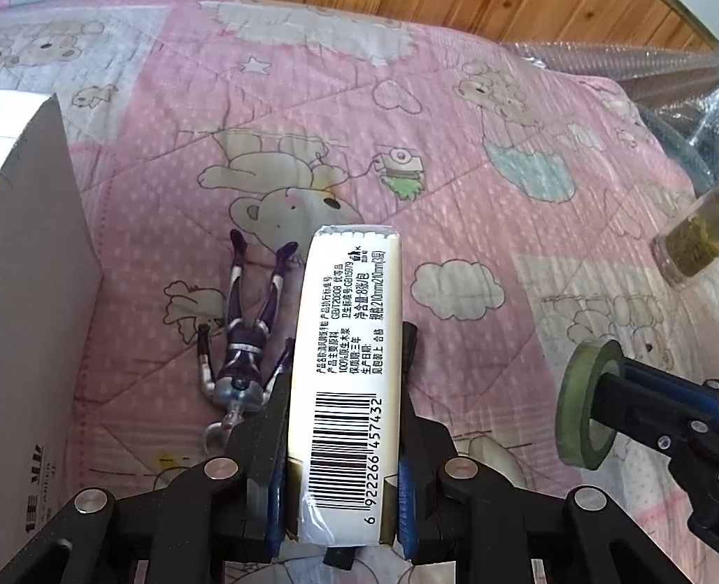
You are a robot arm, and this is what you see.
Q: Work out how far the spot at 682,182 is from the camera's viewpoint. Roughly is fine.
A: Approximately 505 millimeters.
Q: Measure the spot at 369,432 to the spot at 357,293, straight line. Roughly is fine.
A: Approximately 32 millimeters.
Q: which of the spot at 238,42 and the spot at 191,387 does the camera see from farther away
A: The spot at 238,42.
Q: Estimate depth: the spot at 357,293. Roughly is fine.
A: Approximately 101 millimeters.
Q: Which is further off, the spot at 503,371 or the spot at 369,432?
A: The spot at 503,371.
Q: How far off is the spot at 341,374 from whoever took this picture? Roughly is fine.
A: Approximately 93 millimeters.
Q: Roughly how far is the spot at 503,371 from the spot at 191,387 in the actual scene? Roughly is fine.
A: Approximately 180 millimeters.
Q: Based on this photo, what's the distance between the spot at 682,182 and the spot at 238,42? Roughly is fine.
A: Approximately 628 millimeters.
